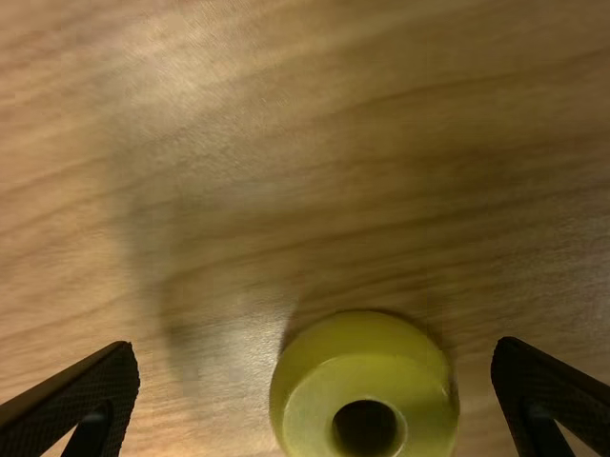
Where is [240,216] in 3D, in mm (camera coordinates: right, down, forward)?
(-17, -3, 97)

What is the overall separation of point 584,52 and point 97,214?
125mm

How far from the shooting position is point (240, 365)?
108 millimetres

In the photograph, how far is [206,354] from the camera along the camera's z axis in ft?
0.351

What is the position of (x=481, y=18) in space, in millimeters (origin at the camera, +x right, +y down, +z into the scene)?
(39, -47, 83)

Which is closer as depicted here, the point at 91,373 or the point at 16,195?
the point at 91,373

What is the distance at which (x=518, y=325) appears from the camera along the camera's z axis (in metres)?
0.102

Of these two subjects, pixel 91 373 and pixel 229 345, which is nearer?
pixel 91 373

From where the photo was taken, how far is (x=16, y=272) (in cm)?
10.3

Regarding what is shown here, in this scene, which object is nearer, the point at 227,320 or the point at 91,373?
the point at 91,373

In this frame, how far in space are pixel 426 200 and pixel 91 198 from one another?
8.7cm

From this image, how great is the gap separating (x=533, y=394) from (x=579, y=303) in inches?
1.87

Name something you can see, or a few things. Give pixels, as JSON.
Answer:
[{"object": "yellow ring", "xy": [367, 333]}]

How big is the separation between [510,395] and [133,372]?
7.8 cm

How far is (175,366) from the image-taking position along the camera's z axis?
0.109 meters

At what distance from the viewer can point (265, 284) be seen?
101mm

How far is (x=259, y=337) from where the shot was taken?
0.105m

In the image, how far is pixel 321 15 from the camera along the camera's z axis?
0.276ft
